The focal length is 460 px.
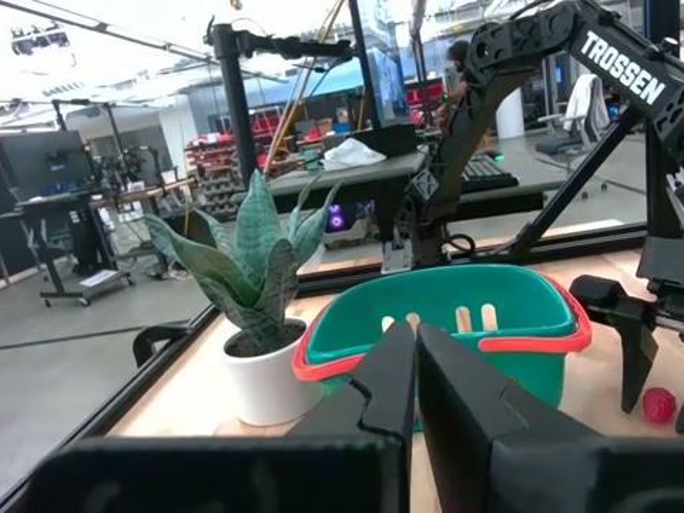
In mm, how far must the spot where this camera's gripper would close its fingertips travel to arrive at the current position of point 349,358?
248

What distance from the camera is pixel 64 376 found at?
2.64 m

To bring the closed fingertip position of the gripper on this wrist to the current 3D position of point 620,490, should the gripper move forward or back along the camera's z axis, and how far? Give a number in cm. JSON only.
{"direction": "back", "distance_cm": 7.4}

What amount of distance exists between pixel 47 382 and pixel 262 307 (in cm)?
271.3

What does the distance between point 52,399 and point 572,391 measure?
2.68 meters

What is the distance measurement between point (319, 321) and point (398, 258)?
321 millimetres

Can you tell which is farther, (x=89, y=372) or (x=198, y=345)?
(x=89, y=372)

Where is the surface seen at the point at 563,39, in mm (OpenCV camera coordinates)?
(223, -218, 449)

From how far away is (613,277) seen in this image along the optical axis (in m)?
0.68

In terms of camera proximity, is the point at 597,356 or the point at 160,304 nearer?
the point at 597,356

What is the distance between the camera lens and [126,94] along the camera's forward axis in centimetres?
470.0

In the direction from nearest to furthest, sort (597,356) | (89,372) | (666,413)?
(666,413) < (597,356) < (89,372)

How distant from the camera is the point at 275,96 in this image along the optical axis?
396.0cm

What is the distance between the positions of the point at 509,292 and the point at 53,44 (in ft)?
17.05

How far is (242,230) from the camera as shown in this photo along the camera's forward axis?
49.3 cm

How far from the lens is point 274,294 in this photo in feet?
1.48

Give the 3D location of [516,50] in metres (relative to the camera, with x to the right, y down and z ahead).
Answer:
(0.194, -0.229, 0.501)

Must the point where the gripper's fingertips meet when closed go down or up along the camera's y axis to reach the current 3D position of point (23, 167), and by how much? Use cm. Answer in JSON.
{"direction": "up", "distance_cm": 74.9}

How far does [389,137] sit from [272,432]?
3.215 ft

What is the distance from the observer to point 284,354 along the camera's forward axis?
1.479 ft

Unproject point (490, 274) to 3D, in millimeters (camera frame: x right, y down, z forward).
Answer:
(170, 20, 516)

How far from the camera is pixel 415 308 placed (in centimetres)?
53.7

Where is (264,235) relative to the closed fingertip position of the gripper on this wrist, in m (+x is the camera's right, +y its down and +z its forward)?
(-0.096, -0.041, 0.373)

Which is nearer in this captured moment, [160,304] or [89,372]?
[89,372]

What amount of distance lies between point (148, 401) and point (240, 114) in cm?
70.1

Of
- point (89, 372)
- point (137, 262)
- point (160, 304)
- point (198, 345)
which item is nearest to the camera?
point (198, 345)

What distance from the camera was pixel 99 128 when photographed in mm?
4742
